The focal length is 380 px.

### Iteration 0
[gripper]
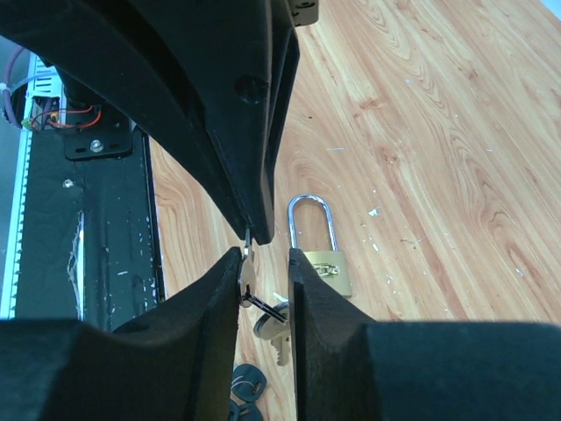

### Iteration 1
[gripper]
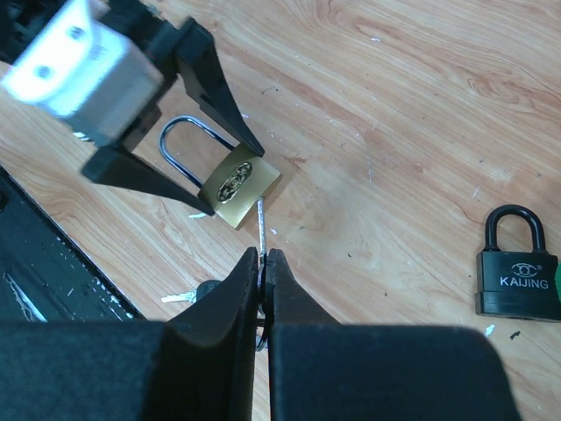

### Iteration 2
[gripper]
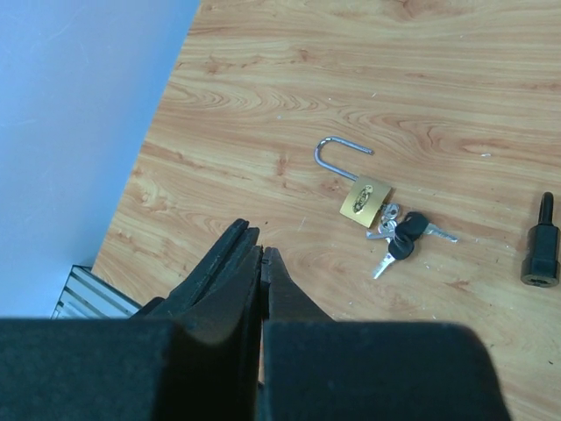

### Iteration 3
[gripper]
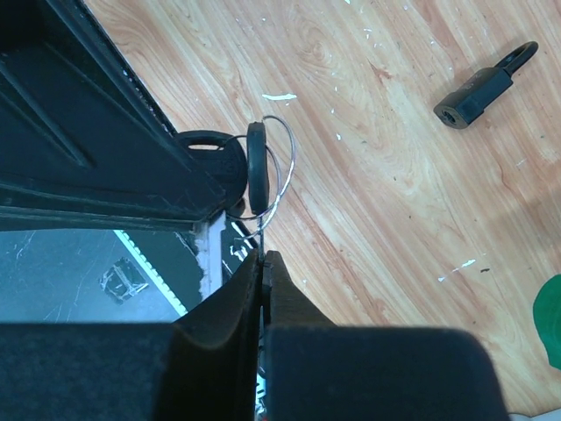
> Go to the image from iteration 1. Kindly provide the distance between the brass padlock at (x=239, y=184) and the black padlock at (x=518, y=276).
0.217 m
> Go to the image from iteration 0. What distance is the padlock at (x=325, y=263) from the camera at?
0.360 m
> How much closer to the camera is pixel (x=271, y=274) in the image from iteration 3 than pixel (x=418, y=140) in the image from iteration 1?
0.231 m
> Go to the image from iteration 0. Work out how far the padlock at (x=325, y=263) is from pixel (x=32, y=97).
0.400 m
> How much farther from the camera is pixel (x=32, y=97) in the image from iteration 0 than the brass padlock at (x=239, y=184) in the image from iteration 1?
0.159 m
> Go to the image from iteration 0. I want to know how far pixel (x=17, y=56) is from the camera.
0.471 m
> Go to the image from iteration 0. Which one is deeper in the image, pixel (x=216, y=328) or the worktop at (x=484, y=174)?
the worktop at (x=484, y=174)
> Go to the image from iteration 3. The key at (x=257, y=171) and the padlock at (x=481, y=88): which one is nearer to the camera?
the key
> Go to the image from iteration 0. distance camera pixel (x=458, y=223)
0.413 m
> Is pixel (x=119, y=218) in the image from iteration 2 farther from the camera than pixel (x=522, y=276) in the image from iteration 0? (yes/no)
yes
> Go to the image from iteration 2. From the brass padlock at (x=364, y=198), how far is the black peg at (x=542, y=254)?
0.193 m
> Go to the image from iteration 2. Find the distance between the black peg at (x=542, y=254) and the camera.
0.331 m
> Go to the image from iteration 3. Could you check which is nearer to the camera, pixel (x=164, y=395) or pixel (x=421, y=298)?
pixel (x=164, y=395)
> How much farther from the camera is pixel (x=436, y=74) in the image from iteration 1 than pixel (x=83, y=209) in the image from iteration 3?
0.256 m
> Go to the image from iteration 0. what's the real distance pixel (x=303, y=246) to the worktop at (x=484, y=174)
0.247 m
